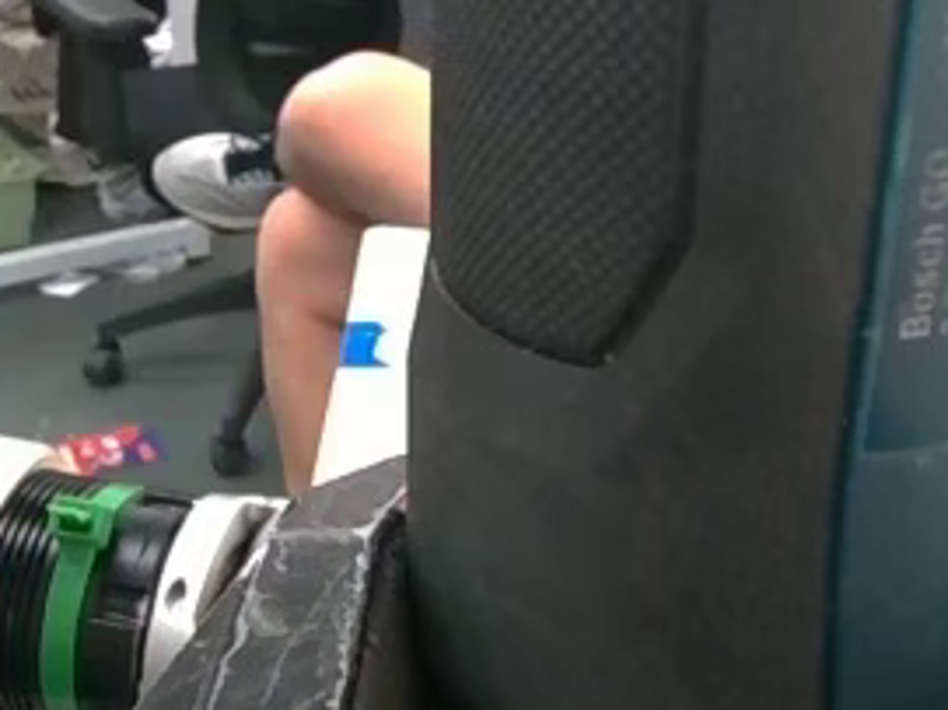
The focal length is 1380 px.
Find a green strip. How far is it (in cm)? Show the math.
Pixel: (78, 522)
Edges: (42, 690), (99, 488)
Apparent span = sqrt((99 - 42)^2 + (690 - 488)^2) = 210 px
True span ≈ 4.8 cm
Depth = focal length * true span / apparent span = 1380 * 4.8 / 210 = 31.5 cm
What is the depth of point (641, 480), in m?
0.064
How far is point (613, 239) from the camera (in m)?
0.061
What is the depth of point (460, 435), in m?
0.070
